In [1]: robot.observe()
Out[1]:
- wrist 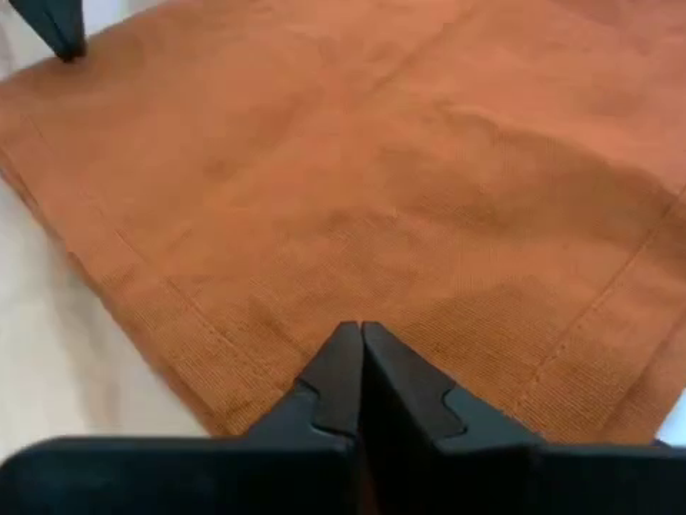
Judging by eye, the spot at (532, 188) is 0.132 m from the camera.
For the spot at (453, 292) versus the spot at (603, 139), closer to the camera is the spot at (453, 292).
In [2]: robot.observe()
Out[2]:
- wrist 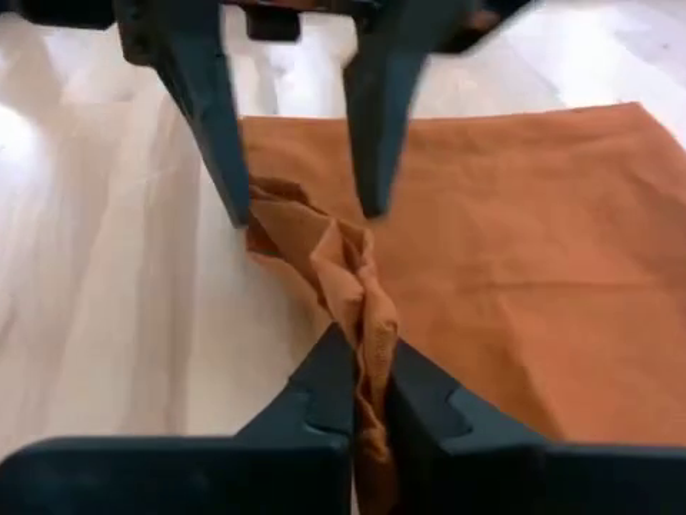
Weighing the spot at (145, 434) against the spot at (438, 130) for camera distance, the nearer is the spot at (145, 434).
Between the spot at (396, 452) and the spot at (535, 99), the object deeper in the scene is the spot at (535, 99).
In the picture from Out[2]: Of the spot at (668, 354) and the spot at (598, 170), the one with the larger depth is the spot at (598, 170).
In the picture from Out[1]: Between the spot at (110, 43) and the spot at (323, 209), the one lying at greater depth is the spot at (110, 43).
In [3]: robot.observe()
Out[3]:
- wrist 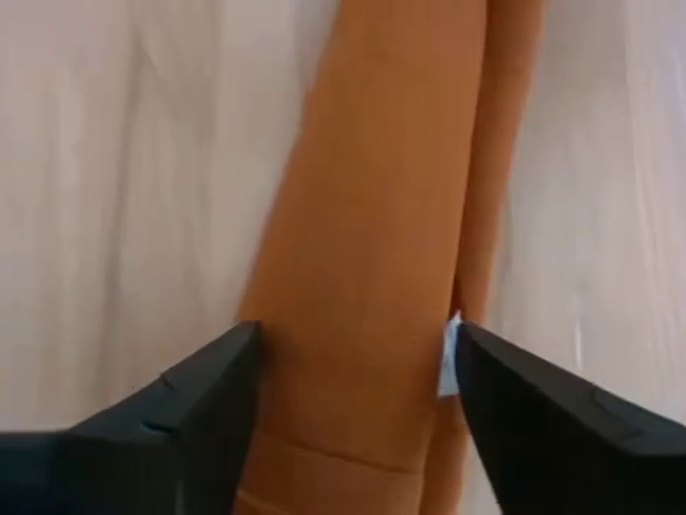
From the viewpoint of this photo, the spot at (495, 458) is 0.088 m away.
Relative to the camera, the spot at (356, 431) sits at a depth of 0.117 m.
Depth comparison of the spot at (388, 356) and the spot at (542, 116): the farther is the spot at (542, 116).
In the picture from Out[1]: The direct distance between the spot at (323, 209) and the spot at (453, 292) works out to 0.045 m.
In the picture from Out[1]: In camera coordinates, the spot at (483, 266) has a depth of 0.121 m.
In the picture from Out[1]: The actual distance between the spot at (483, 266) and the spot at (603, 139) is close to 0.057 m.
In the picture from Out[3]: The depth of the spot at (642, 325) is 0.154 m.
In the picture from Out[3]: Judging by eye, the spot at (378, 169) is 0.132 m from the camera.
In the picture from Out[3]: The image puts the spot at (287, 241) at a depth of 0.129 m.
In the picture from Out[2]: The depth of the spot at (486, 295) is 0.187 m.
